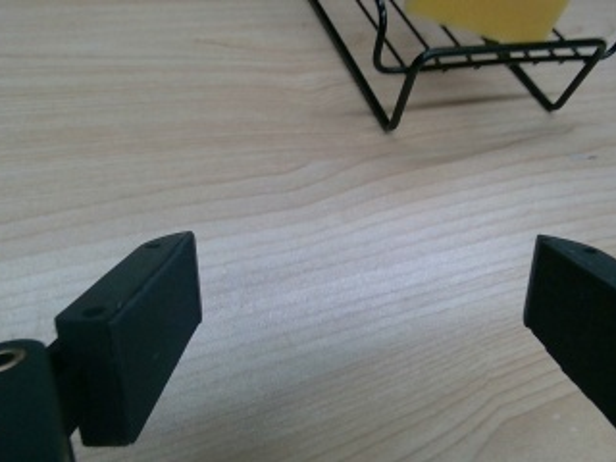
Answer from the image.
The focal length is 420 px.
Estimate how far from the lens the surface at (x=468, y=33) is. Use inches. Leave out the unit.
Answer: 10.1
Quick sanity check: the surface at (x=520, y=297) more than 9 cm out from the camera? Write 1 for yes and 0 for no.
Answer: 1
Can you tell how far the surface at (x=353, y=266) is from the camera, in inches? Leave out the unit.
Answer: 6.3
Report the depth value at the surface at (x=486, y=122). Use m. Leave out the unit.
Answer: 0.220
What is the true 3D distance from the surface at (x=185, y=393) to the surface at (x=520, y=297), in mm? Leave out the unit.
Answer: 129
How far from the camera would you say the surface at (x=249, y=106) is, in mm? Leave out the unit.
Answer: 201
